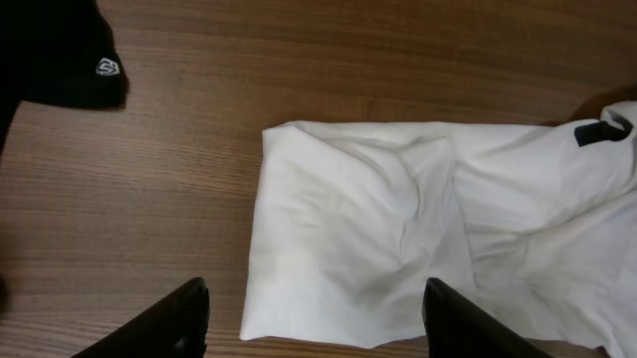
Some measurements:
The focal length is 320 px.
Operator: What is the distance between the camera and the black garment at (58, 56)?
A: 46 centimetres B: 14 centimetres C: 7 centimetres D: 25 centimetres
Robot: D
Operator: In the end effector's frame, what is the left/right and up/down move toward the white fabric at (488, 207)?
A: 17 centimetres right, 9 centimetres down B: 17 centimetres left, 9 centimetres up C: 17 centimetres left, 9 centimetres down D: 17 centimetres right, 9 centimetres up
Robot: A
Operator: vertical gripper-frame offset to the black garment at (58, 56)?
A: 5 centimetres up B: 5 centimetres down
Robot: A
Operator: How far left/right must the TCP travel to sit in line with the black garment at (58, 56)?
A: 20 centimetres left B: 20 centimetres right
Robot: A
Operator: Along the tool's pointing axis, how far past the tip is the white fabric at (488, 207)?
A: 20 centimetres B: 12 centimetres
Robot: A
